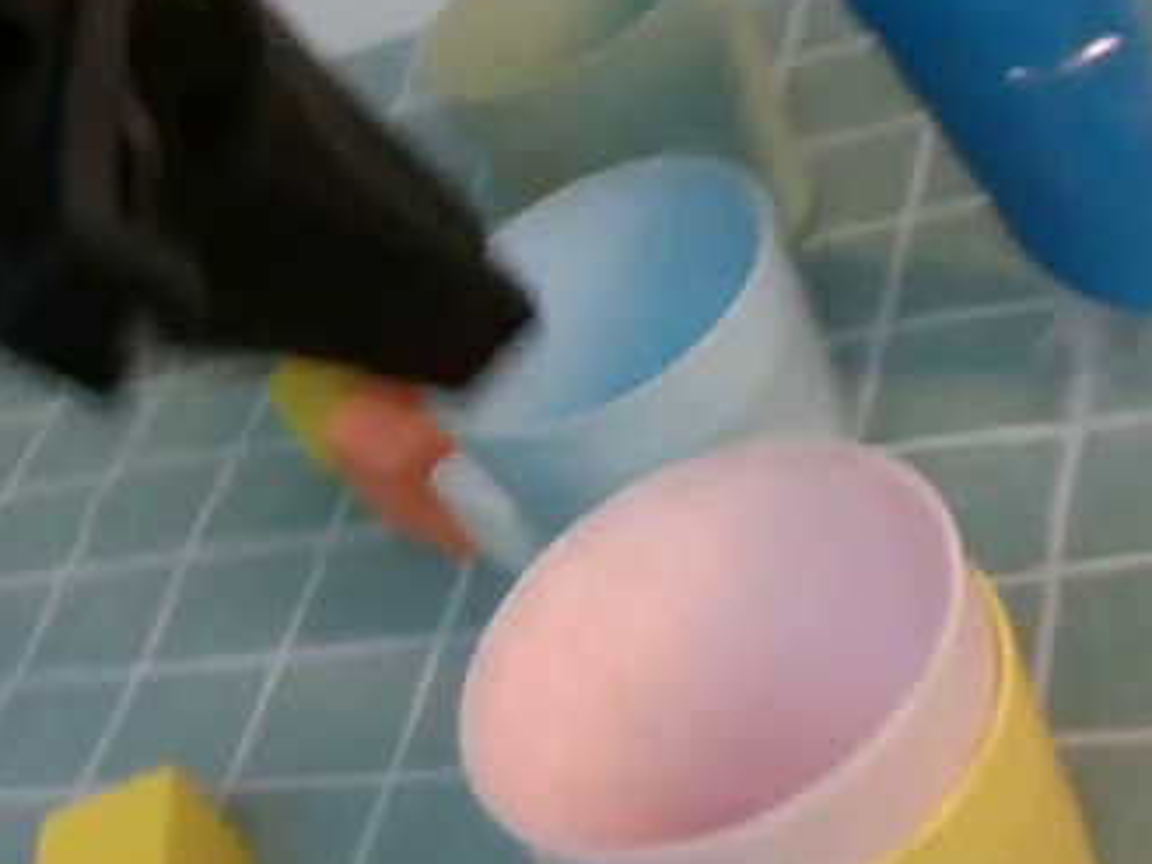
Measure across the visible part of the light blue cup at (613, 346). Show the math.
Real span ≈ 7.9 cm
Opposite edges: (437, 418), (794, 273)
Span in the image = √((794 - 437)² + (418 - 273)²) = 385 px
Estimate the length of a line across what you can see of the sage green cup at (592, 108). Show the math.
Real span ≈ 7.0 cm
Opposite edges: (488, 154), (758, 36)
Span in the image = √((758 - 488)² + (154 - 36)²) = 295 px
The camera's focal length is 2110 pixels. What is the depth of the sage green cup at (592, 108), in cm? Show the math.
Distance from the camera = focal length × real span / span in the image = 2110 × 7.0 / 295 = 50.1 cm
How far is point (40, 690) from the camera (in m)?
0.589
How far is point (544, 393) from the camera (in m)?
0.456
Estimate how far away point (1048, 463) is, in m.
0.446
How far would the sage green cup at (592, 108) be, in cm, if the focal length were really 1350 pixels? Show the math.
Distance from the camera = focal length × real span / span in the image = 1350 × 7.0 / 295 = 32.0 cm
